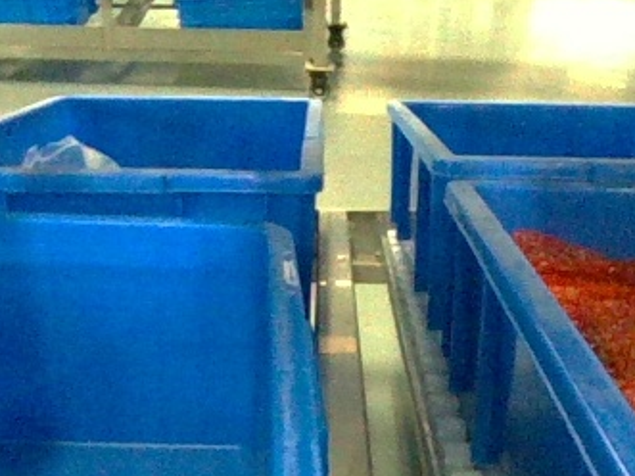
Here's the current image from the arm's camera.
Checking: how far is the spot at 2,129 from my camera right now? 85.6 centimeters
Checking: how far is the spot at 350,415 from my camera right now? 54.8 centimeters
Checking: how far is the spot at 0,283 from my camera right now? 47.5 centimeters
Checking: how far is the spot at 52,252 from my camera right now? 47.0 centimeters
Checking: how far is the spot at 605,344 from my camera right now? 48.2 centimeters
